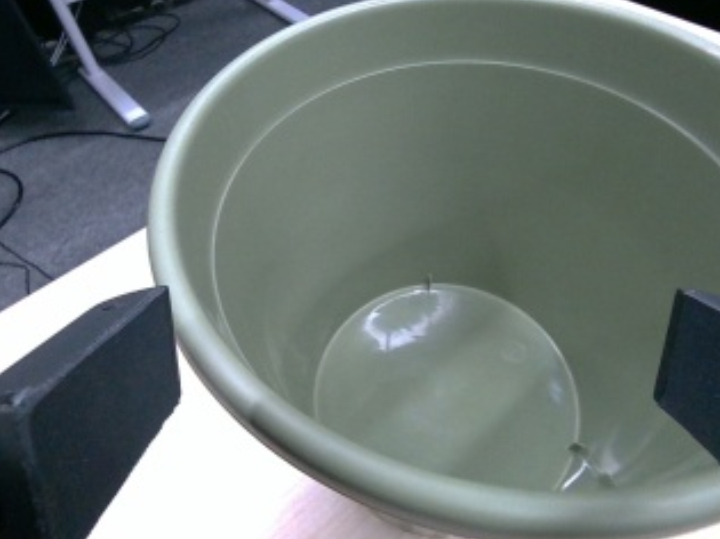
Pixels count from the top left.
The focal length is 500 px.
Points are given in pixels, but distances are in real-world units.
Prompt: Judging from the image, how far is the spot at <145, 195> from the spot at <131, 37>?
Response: 91.2 cm.

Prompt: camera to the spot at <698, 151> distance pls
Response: 18.2 cm.

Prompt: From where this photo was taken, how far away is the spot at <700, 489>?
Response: 8.8 cm.

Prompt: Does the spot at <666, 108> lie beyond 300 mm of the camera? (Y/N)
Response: N.

